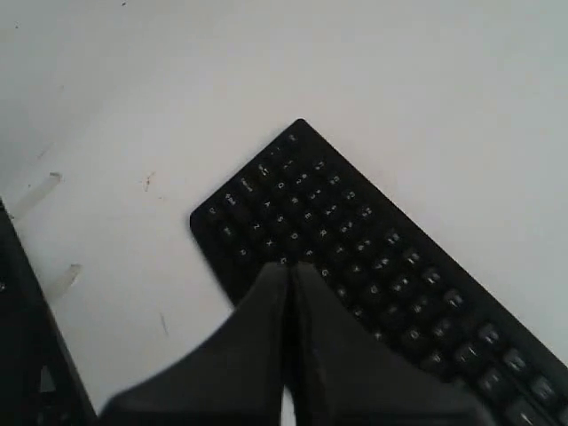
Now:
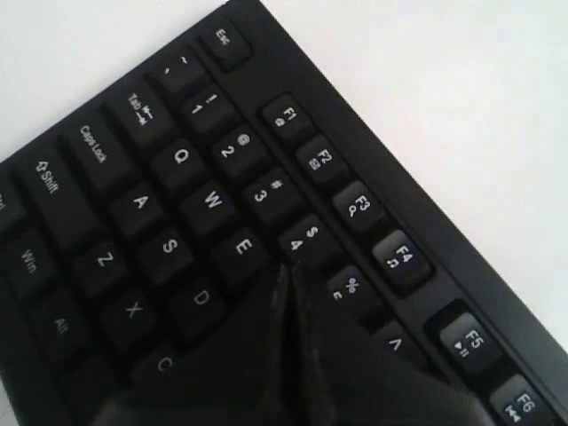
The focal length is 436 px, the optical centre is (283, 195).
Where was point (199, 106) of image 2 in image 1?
[285, 165]
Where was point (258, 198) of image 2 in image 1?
[312, 197]
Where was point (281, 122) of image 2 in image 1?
[318, 167]
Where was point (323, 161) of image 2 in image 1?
[336, 180]
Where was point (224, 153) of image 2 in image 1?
[297, 182]
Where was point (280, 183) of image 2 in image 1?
[319, 190]
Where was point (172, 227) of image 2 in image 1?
[280, 212]
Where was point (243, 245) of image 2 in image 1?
[308, 215]
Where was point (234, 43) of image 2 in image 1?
[297, 140]
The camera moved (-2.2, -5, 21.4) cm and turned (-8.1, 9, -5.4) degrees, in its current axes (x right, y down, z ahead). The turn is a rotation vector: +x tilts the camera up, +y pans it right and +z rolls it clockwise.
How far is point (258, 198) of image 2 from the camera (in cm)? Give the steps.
Same point in image 1: (312, 197)
Lens distortion: small
With the camera's turn undone = (312, 197) rotated by (8.1, -9, 5.4) degrees = (246, 134)
Shift in y = 134 − 198 = -64 px
Pixels from centre = 134 − 195 = -61 px
Depth = (focal length × move down − pixels from centre × move ahead) / shift = (436 × (-5) − (-61) × 21.4) / (-64) = (-2180 − (-1305.4)) / (-64) = -874.6 / (-64) = 13.7 cm
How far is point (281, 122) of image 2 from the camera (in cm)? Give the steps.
Same point in image 1: (318, 167)
Lens distortion: small
With the camera's turn undone = (318, 167) rotated by (8.1, -9, 5.4) degrees = (255, 104)
Shift in x = 255 − 281 = -26 px
Pixels from centre = 255 − 283 = -28 px
Depth = (focal length × move right − pixels from centre × move ahead) / shift = (436 × (-2.2) − (-28) × 21.4) / (-26) = (-959.2 − (-599.2)) / (-26) = -360 / (-26) = 13.8 cm
